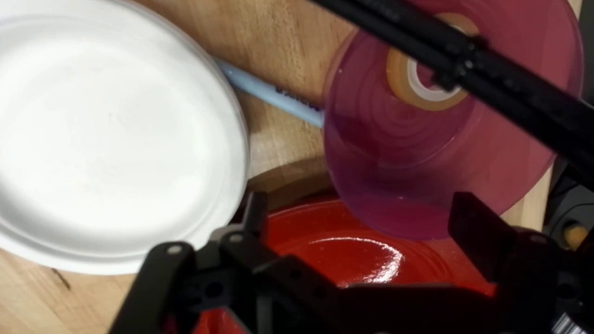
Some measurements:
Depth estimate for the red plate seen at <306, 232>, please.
The red plate seen at <306, 232> is at a depth of 22 centimetres.
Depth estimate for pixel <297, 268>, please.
Pixel <297, 268> is at a depth of 9 centimetres.
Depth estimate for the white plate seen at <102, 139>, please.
The white plate seen at <102, 139> is at a depth of 18 centimetres.
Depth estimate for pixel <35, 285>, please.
Pixel <35, 285> is at a depth of 24 centimetres.
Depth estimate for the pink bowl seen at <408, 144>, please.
The pink bowl seen at <408, 144> is at a depth of 20 centimetres.
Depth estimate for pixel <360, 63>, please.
Pixel <360, 63> is at a depth of 17 centimetres.
